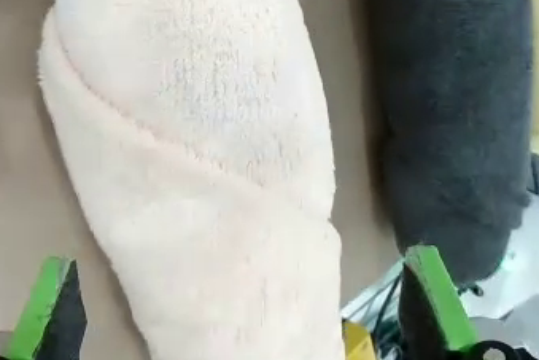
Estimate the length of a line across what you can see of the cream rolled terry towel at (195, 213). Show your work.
Actual size ≈ 7.6 cm
Endpoints: (97, 242), (334, 174)
Size in the image = √((334 − 97)² + (242 − 174)²) = 247 px
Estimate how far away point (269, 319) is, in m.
0.17
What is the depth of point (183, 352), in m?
0.18
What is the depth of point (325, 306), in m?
0.18
